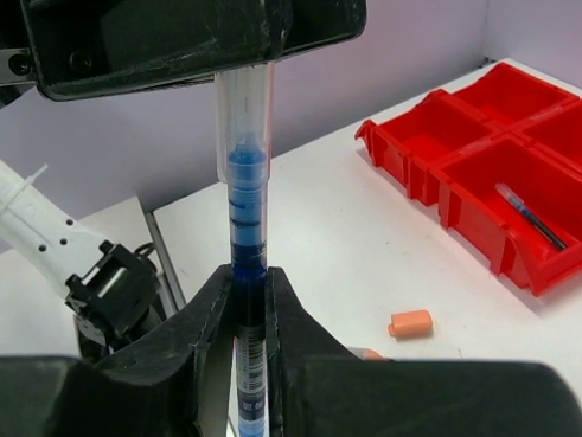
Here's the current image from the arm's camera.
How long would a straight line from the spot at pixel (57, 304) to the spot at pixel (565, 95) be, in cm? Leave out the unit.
73.4
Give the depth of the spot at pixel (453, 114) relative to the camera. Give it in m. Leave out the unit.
0.662
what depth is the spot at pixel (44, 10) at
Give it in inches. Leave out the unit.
4.5
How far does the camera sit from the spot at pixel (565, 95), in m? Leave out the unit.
0.622
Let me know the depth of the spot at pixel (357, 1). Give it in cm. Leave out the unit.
8.6
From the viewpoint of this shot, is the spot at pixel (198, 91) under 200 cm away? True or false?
True
